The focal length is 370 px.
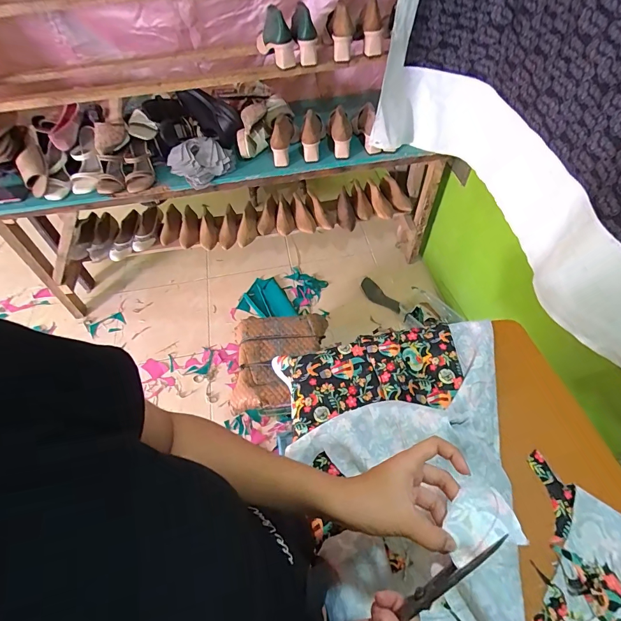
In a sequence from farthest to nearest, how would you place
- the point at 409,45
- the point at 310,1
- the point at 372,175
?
the point at 372,175 > the point at 310,1 > the point at 409,45

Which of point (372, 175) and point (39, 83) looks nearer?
point (39, 83)

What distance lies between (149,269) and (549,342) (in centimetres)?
171.8

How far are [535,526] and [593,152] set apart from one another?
2.313 ft

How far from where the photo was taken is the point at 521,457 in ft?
1.936

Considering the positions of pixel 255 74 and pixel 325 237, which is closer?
pixel 255 74

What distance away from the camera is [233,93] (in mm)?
1181

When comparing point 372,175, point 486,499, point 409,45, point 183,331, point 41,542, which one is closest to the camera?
point 486,499

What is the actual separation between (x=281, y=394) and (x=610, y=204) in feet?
2.960

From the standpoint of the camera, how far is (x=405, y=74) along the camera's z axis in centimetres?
111.2

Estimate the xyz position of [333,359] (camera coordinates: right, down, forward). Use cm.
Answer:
(4.2, 9.1, 67.9)

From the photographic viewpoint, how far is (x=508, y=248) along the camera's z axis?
1.301 m

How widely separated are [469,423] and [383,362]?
0.166m

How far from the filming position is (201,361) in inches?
59.85

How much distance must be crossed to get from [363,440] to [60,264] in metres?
1.474

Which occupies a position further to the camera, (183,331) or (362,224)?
(362,224)

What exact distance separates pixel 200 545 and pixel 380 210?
1.500m

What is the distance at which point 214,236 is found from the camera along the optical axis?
1.607m

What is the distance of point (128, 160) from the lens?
1162 millimetres

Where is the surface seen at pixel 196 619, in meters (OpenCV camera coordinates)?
(-0.120, 0.327, 0.386)

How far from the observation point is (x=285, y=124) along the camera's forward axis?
1140 mm

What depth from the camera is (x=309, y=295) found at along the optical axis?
1.676 meters

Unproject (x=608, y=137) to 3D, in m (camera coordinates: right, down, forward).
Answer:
(0.570, -0.331, 0.699)
